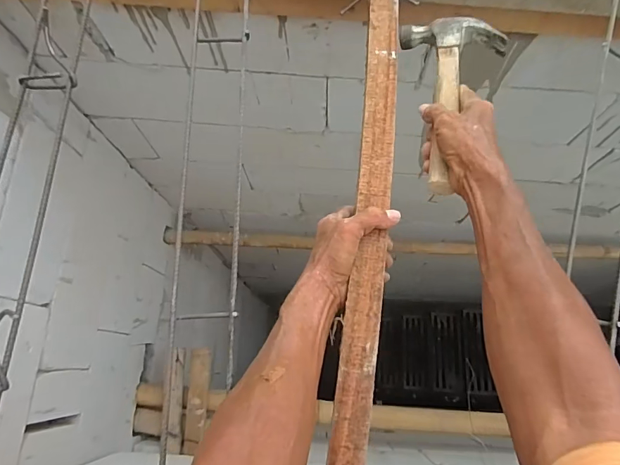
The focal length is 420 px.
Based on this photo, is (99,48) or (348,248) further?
(99,48)

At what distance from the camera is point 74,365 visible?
1049 mm

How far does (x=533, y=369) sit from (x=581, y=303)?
6.4 cm

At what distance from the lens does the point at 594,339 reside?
11.21 inches

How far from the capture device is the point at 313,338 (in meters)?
0.39

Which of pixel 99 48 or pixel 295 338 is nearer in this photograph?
pixel 295 338

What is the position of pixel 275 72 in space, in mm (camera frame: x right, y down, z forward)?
(-67, -328, 861)

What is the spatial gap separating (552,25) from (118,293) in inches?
48.97

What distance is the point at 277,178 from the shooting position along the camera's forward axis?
142.1cm

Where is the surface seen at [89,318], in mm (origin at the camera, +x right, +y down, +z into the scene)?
(-562, 221, 1111)

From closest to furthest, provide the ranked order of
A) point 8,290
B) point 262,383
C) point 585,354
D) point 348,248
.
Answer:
point 585,354
point 262,383
point 348,248
point 8,290

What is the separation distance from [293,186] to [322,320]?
3.530 feet

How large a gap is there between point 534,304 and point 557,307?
0.60 inches

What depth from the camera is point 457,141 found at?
0.40 meters

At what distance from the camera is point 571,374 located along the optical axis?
27.6cm

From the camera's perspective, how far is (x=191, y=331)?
6.194 ft

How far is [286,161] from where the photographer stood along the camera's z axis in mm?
1374

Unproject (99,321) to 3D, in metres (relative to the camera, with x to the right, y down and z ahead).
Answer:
(-0.564, 0.240, 1.165)

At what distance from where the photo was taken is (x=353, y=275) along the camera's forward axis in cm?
42.6

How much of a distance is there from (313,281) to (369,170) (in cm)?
14.0

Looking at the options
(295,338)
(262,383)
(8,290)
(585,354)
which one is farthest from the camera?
(8,290)

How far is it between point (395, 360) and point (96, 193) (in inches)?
34.20

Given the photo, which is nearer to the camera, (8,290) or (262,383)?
(262,383)
